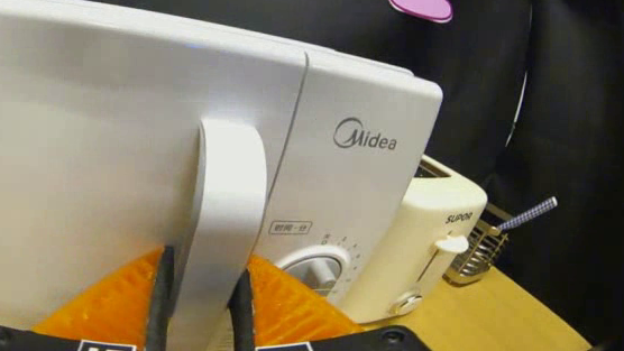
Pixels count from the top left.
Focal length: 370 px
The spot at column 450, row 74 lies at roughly 67 cm from the camera.
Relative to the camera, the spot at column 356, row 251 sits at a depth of 17 cm.
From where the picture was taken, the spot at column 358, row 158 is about 14 cm away.
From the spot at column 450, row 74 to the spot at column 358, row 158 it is 62 cm.
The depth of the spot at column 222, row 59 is 10 cm.
